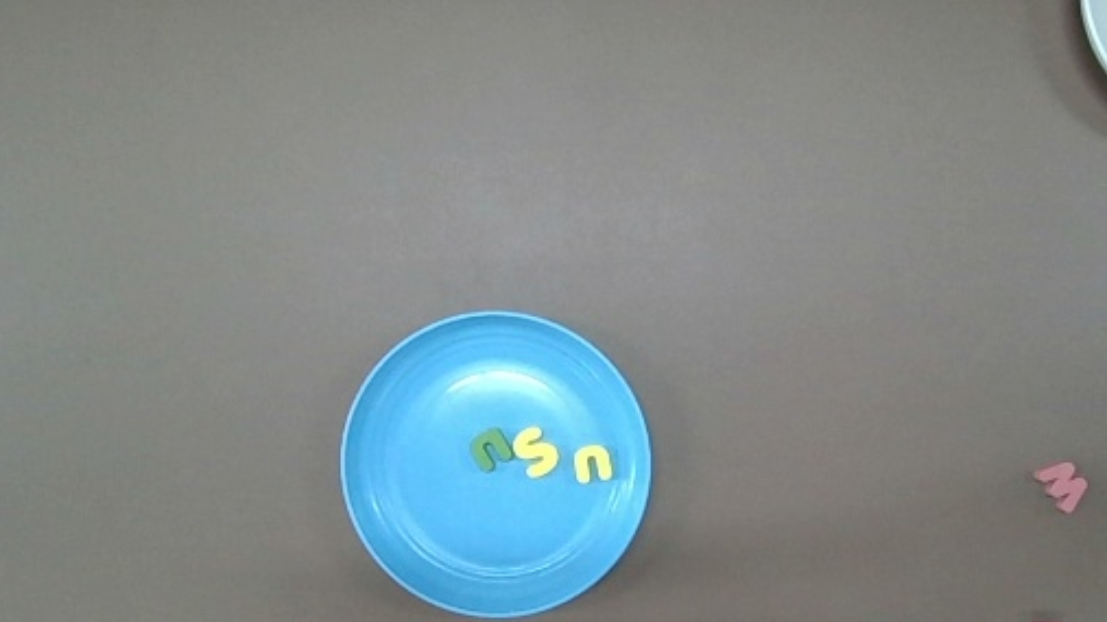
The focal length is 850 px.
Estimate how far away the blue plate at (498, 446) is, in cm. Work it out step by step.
True span ~ 19.6 cm
Opposite edges: (343, 464), (649, 464)
Span in the image = 649 - 343 = 306 px
Depth = focal length * true span / span in the image = 850 * 19.6 / 306 = 54.4 cm
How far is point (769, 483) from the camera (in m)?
0.572
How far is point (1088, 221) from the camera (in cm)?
56.4
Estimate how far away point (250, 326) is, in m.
0.553
